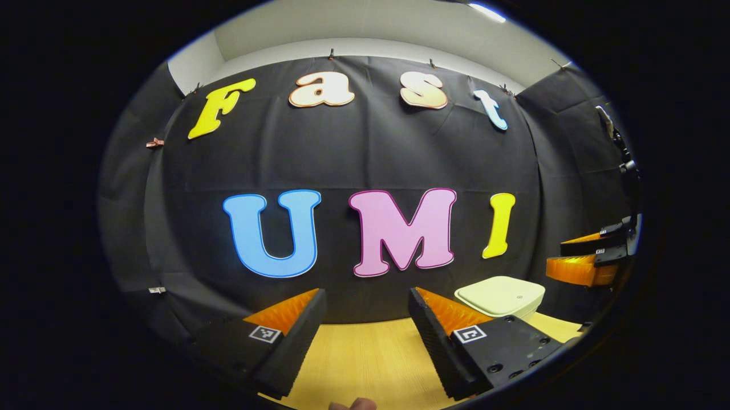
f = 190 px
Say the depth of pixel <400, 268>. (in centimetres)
About 56.0 centimetres.

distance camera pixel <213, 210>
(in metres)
0.466 metres or so.

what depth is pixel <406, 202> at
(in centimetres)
Pixel <406, 202> sits about 56.1 centimetres away.

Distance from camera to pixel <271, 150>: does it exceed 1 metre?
Nope

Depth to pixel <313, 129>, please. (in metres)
Looks like 0.539 metres.

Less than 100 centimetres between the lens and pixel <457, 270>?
Yep

